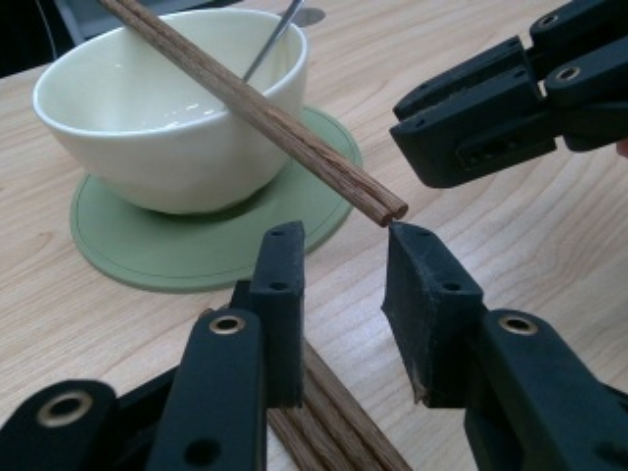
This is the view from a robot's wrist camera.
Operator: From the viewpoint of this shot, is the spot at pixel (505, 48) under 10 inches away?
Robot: Yes.
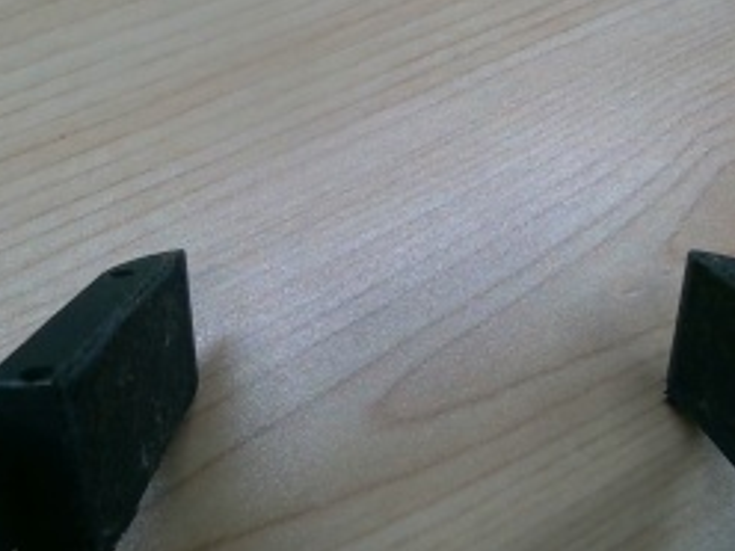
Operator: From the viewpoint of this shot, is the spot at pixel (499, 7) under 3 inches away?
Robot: No.
